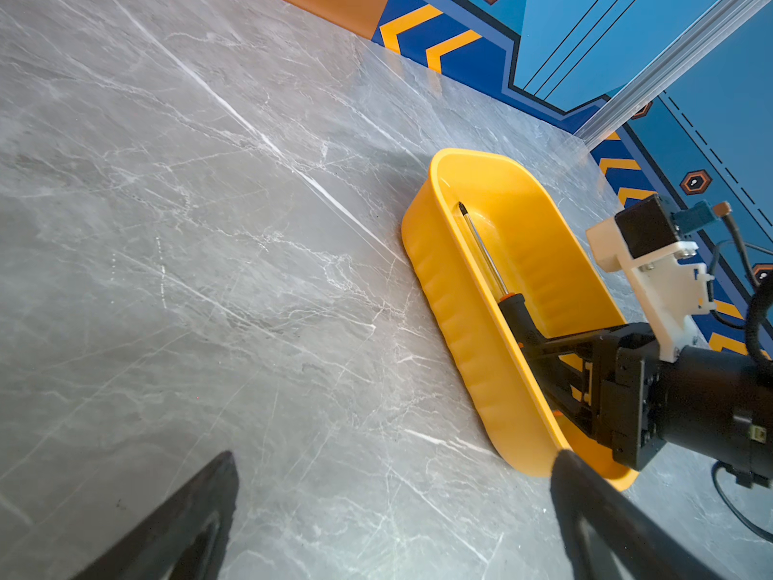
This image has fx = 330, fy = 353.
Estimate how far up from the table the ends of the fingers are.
approx. 9.5 cm
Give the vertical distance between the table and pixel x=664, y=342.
approx. 11.3 cm
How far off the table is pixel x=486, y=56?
approx. 3.3 cm
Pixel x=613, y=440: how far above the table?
approx. 7.1 cm
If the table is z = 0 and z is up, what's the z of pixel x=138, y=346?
approx. 0.0 cm
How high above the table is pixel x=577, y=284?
approx. 4.8 cm
